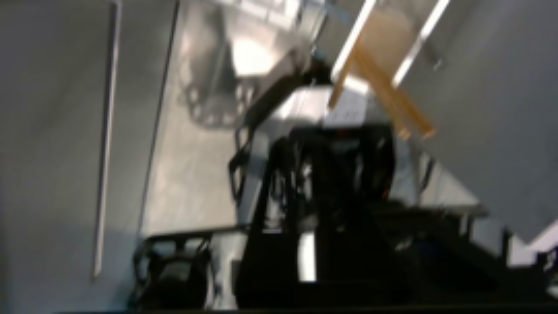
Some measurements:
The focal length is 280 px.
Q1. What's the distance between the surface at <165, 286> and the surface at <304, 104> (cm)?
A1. 42.0 centimeters

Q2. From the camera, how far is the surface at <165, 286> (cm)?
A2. 40.5 centimeters

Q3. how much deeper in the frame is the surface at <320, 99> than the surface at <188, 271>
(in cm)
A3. 17.7 centimeters

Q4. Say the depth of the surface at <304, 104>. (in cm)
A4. 60.4 centimeters

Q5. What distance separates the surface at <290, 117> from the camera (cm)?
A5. 62.3 centimeters

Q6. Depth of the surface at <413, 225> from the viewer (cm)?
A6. 40.4 centimeters

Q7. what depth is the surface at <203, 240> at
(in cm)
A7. 45.3 centimeters

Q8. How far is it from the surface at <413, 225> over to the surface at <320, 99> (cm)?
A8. 31.3 centimeters

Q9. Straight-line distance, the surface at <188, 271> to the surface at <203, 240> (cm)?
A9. 5.2 centimeters

